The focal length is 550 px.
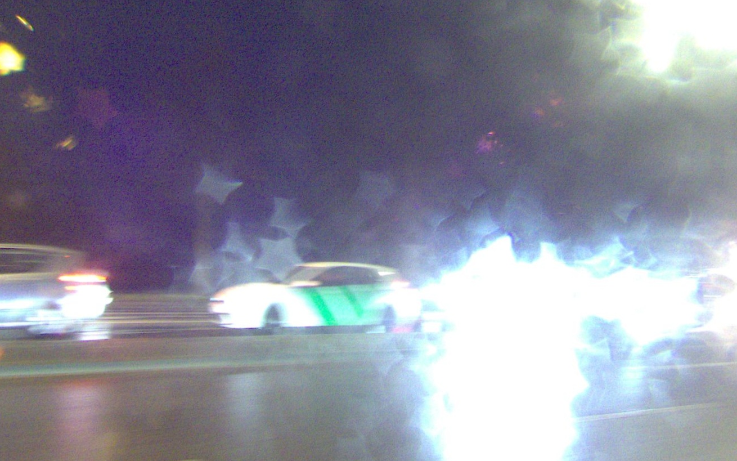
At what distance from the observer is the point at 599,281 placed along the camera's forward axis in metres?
15.4

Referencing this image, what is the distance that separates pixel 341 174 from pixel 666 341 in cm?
2828

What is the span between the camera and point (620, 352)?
9.90m

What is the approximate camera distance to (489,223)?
129 feet

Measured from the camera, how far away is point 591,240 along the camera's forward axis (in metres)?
43.8

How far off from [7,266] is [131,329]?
7.50 feet

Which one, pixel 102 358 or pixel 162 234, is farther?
pixel 162 234

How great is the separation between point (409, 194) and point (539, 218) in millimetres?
19852

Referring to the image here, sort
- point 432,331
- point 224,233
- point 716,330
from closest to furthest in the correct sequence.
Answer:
point 432,331
point 716,330
point 224,233

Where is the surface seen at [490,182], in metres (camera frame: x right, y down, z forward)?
(8.56, -3.22, 40.31)

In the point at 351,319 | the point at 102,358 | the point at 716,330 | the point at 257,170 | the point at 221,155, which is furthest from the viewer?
the point at 257,170

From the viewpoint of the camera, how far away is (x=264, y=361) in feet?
24.9

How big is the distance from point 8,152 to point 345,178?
20.7m

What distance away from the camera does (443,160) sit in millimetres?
28530

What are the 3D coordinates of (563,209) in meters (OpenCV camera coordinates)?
(15.61, -1.62, 46.06)

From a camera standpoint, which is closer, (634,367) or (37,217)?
(634,367)

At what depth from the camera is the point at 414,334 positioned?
9.98 meters

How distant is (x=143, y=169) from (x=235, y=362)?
1864 cm

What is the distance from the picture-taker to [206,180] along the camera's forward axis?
24268 millimetres

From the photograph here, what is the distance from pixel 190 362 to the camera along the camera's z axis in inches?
285

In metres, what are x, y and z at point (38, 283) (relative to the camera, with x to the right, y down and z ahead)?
(-5.62, 0.86, 9.03)

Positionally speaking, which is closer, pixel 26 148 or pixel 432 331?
pixel 432 331

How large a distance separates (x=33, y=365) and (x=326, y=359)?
12.4 ft
